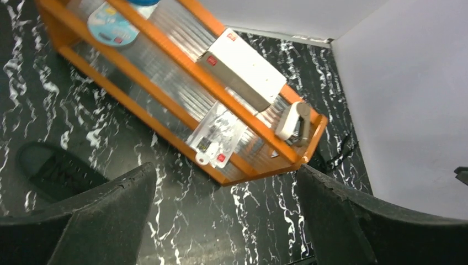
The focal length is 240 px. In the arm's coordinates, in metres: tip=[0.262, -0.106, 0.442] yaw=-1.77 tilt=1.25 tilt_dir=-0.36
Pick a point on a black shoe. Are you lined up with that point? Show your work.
Black shoe: pixel (60, 176)
Going straight down, the gripper lands at: (142, 201)
Error right in the picture: about -0.151 m
Error up in the picture: about 0.036 m
Picture right, in the arm's axes = (cos(yaw), sin(yaw)) = (cos(-1.77), sin(-1.77)) = (-0.198, -0.980)
Picture up, in the arm's axes = (-sin(yaw), cos(yaw)) = (0.980, -0.198)
Move = error right * picture right + error up * picture up = -0.151 * (-0.198, -0.980) + 0.036 * (0.980, -0.198) = (0.065, 0.141) m
Goal = tip + move = (0.262, -0.106) + (0.065, 0.141) = (0.327, 0.035) m
Distance to move = sqrt(0.065^2 + 0.141^2) = 0.155 m
Lined up (within 0.02 m)? 0.155 >= 0.02, so no
